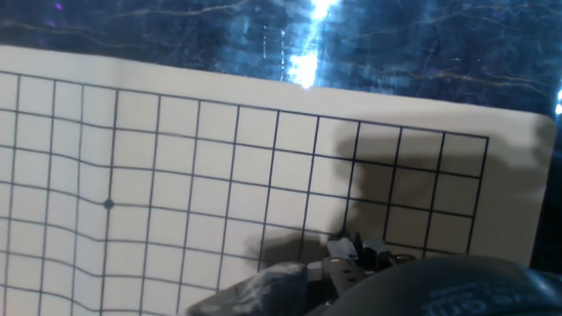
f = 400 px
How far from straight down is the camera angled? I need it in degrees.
8°.
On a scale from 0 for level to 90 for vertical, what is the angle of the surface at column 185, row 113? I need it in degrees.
0°.
